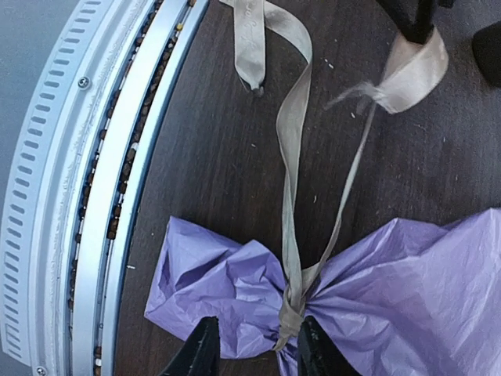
Projected onto the approach axis, the distance from the fingertips to the tan ribbon located at [416, 66] comes to 3.6 inches.
Aligning the TCP with the tan ribbon located at [416, 66] requires a shift to the right.
In the camera picture, the jaws need to travel toward the tan ribbon located at [416, 66] by going up.
